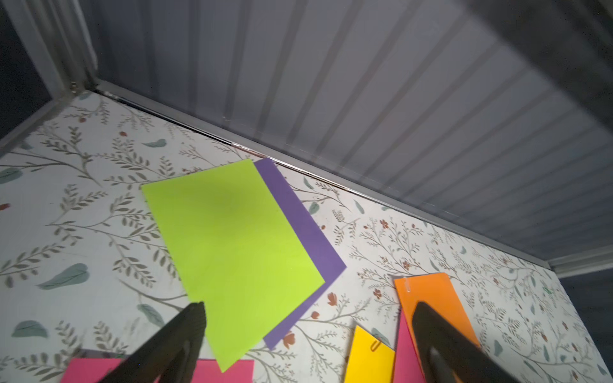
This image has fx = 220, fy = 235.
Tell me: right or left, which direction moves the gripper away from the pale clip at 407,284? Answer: left
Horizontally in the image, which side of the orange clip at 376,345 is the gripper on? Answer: left
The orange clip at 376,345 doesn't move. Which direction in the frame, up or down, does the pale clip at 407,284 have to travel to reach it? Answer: down
